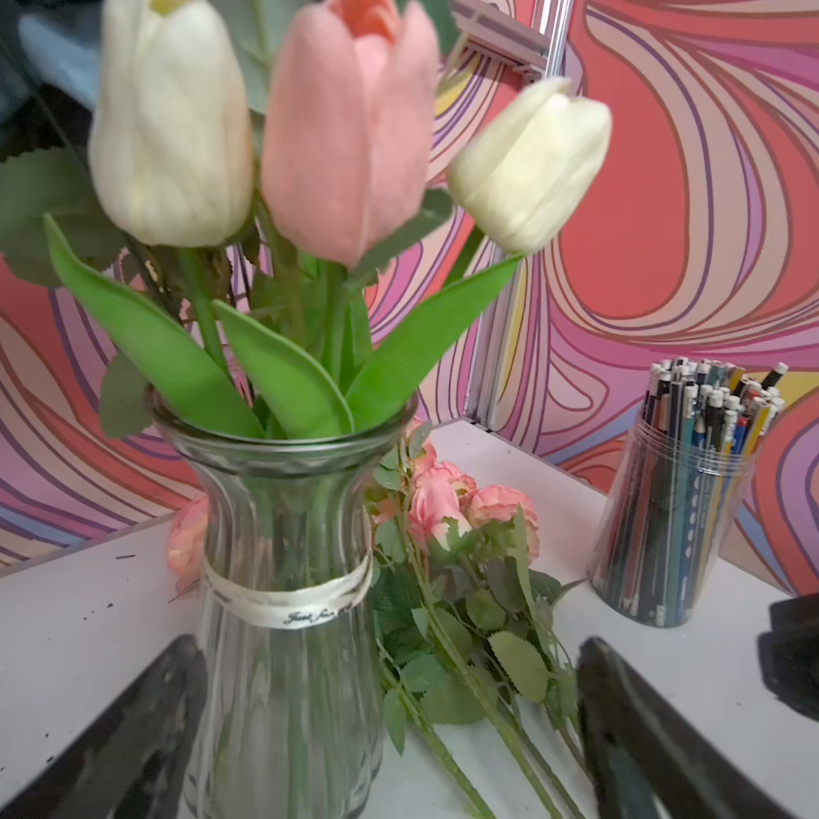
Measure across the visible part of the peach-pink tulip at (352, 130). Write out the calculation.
Physical span ~ 3.1 cm
Edge pixels: (266, 122), (432, 139)
Span in the image = sqrt((432 - 266)**2 + (139 - 122)**2) = 167 px
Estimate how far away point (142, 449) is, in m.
0.43
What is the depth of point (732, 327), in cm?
47.8
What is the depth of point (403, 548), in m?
0.34
